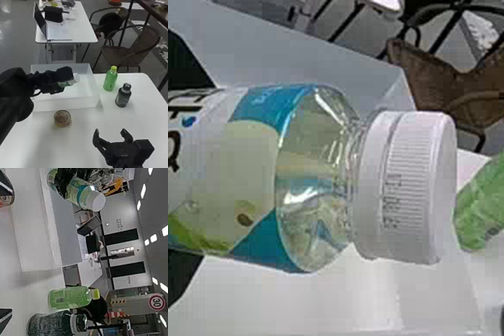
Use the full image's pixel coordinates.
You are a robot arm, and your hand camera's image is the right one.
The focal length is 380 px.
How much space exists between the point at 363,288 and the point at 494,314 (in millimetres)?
140

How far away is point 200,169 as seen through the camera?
10.3 cm

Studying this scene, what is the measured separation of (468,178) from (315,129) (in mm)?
406

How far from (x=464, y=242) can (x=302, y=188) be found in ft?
1.056

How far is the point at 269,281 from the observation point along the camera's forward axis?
11.40 inches

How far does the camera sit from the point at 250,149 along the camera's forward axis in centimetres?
9.7

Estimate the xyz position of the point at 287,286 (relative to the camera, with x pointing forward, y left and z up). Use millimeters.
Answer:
(292, 36, -90)

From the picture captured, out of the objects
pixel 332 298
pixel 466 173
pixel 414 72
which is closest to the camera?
pixel 332 298

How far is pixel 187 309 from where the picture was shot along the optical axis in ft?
0.847

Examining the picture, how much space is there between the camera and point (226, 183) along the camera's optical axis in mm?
99

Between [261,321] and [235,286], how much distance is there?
0.101 ft

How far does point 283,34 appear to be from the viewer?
13.68 inches

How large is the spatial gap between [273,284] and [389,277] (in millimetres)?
103

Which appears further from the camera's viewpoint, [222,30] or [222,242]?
[222,30]

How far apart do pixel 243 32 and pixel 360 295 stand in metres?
0.249

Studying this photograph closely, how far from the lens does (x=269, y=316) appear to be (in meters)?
0.274

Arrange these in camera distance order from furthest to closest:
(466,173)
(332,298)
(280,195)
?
(466,173) → (332,298) → (280,195)

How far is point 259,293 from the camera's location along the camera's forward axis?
11.08 inches

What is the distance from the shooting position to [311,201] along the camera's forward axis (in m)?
0.098

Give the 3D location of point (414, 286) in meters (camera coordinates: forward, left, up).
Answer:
(0.303, -0.064, -0.097)

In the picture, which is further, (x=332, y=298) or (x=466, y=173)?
(x=466, y=173)

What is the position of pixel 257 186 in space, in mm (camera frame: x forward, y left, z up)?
(95, 19, -5)

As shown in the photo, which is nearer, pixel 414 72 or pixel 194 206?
pixel 194 206
